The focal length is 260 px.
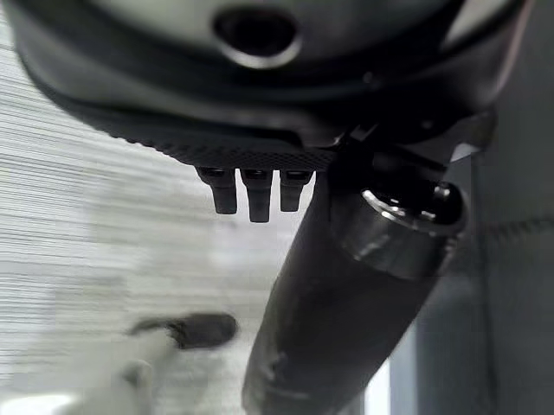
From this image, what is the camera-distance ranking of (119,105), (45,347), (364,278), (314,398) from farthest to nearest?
(45,347), (314,398), (364,278), (119,105)

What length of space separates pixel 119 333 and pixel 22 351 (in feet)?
0.49

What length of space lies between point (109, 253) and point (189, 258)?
0.483ft

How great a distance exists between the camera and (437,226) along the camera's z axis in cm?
7.2

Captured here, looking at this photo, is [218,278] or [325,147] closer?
[325,147]

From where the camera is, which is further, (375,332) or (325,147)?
(375,332)

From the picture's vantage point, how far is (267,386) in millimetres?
121

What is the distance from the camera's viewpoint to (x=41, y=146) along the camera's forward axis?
508mm

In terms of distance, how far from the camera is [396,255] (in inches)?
3.01

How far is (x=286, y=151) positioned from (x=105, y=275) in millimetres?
581

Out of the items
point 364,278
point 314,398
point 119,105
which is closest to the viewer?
point 119,105

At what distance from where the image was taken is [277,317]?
108mm

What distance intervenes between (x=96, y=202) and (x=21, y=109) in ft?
0.76

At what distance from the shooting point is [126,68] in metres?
0.05

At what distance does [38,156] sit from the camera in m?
0.50

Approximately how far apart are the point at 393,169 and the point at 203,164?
0.197ft

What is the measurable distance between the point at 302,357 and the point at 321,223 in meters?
0.06

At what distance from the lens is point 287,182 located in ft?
0.44

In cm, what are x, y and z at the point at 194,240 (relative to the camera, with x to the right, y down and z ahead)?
(-20.9, 5.2, 57.6)

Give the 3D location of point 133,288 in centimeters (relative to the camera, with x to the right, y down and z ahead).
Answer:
(-30.9, 14.1, 52.3)

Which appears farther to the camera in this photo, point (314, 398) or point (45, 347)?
point (45, 347)

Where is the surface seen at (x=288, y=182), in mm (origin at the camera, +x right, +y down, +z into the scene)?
(0, -18, 135)

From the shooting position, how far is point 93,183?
0.53 meters
